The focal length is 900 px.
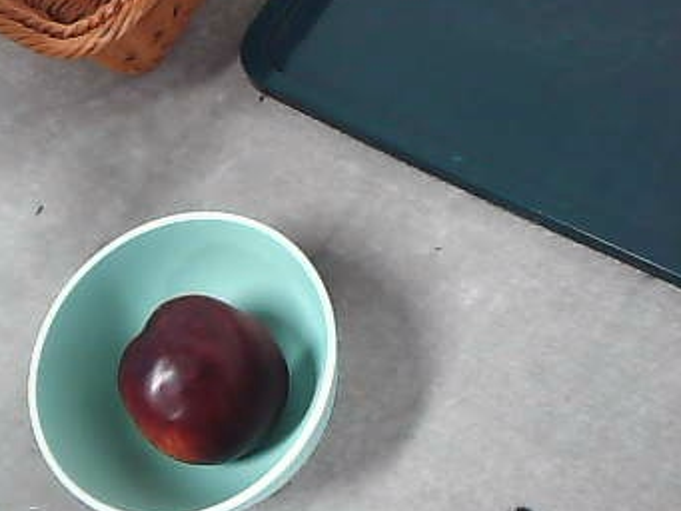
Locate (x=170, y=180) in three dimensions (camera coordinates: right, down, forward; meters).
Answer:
(-0.081, -0.036, 0.427)

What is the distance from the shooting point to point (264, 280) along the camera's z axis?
0.355 m

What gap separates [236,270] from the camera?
0.359m

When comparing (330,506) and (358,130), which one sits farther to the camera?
(358,130)

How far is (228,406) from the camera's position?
314 mm

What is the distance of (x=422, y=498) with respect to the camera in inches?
13.20

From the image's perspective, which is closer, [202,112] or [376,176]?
[376,176]

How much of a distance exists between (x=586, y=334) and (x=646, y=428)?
41 mm

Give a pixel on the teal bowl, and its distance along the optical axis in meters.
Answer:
(80,450), 0.313 meters

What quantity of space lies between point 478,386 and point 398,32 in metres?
0.173

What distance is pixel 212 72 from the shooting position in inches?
17.64

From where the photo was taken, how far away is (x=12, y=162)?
1.493ft

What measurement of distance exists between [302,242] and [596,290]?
12.2cm

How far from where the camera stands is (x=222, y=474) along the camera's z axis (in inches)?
13.44

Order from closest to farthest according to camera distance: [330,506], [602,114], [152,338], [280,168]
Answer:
[152,338] < [330,506] < [602,114] < [280,168]

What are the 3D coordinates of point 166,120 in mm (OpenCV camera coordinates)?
(-85, -66, 442)

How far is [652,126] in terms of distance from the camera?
14.79 inches
